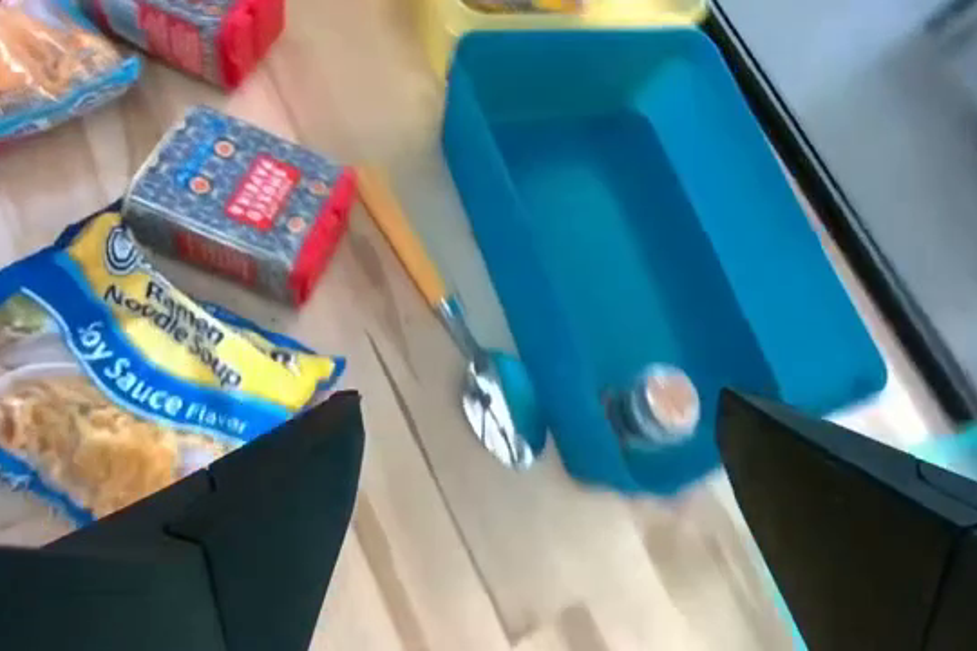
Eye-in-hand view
Which way should the end effector shift to line up with the metal spoon at pixel (493, 400), left or right? For the metal spoon at pixel (493, 400), it's left.
Horizontal alignment with the red-and-blue box at pixel (241, 199) requires moving which way, left or right? My answer: left.
Along the tool's up/down axis, how far is the red-and-blue box at pixel (241, 199) from the gripper's pointing line? I'd say 1.5 centimetres up.
Robot self-check: advance 9 centimetres in gripper direction; still short of the metal spoon at pixel (493, 400)? yes
